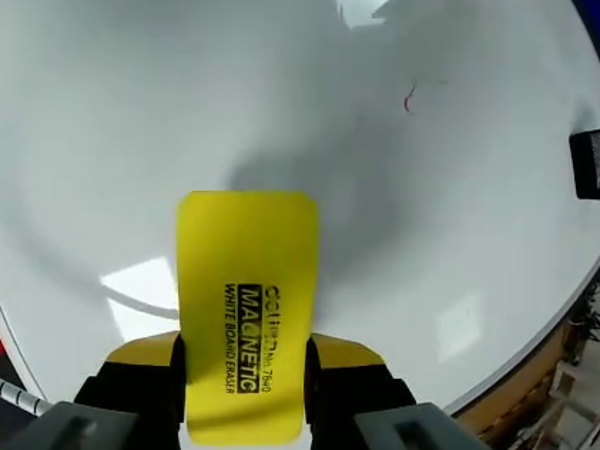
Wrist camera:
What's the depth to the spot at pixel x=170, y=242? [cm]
Close to 15.5 cm.

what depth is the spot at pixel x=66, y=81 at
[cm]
That's 13.2 cm.

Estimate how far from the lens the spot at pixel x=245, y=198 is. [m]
Around 0.092 m.

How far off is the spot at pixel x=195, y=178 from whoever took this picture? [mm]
The spot at pixel x=195, y=178 sits about 155 mm away.

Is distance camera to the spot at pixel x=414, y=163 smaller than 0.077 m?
No

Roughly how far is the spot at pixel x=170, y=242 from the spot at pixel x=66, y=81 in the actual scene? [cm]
roughly 12.9 cm

